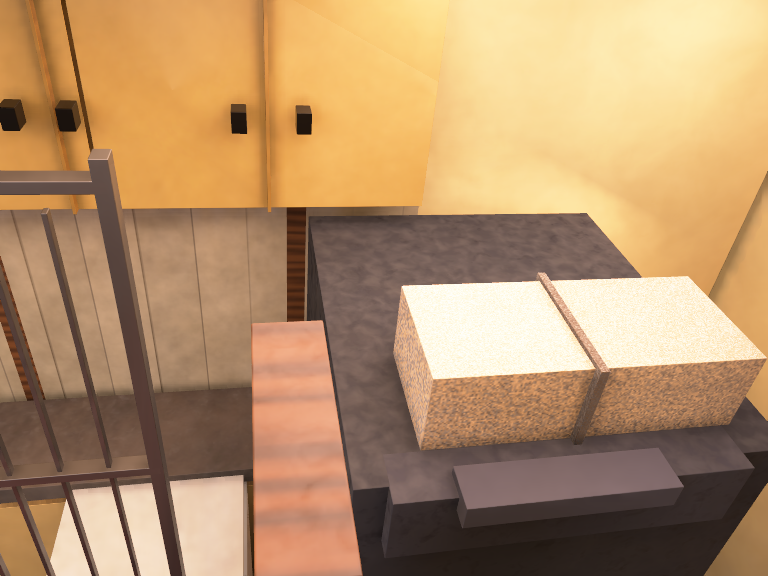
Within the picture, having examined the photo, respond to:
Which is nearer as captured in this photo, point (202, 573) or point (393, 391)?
point (393, 391)

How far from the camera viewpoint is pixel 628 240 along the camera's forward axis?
8.201 feet

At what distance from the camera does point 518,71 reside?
2.013m

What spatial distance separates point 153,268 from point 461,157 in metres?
1.126

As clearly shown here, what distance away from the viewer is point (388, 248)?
1.921 meters

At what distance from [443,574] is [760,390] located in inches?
70.27

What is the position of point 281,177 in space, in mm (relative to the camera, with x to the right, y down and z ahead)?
(-301, -325, 1868)

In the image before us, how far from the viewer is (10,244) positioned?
205.6cm

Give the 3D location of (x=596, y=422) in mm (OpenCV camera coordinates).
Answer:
(450, 285, 1347)

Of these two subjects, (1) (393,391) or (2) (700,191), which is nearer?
(1) (393,391)

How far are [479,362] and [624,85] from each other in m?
1.342

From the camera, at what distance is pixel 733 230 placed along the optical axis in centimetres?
256.5

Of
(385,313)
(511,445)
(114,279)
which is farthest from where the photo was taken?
(385,313)

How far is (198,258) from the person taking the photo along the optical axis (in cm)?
220.9

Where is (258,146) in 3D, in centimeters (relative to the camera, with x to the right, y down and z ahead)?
(-35.5, -40.0, 180.0)

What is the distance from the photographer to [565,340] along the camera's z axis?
1.311 meters

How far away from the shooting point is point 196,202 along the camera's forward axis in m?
1.867

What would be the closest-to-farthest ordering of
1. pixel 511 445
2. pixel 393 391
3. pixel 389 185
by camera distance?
1. pixel 511 445
2. pixel 393 391
3. pixel 389 185

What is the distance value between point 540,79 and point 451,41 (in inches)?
13.03

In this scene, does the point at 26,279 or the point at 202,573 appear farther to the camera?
the point at 26,279

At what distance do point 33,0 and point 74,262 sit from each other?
89.7 cm

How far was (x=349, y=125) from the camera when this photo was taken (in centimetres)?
181.0

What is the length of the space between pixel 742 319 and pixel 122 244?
98.15 inches
